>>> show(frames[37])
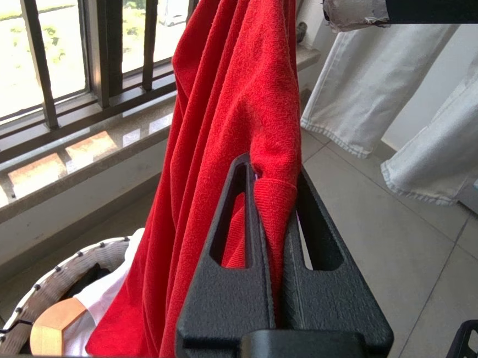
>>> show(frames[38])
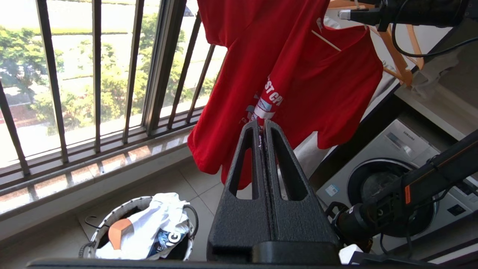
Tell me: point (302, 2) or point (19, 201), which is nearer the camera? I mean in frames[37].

point (19, 201)

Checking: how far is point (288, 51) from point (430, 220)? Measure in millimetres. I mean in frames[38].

1247 mm

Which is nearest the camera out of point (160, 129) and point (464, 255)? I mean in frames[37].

point (160, 129)

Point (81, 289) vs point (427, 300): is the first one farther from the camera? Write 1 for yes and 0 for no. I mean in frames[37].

0

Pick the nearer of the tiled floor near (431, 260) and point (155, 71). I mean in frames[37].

point (155, 71)

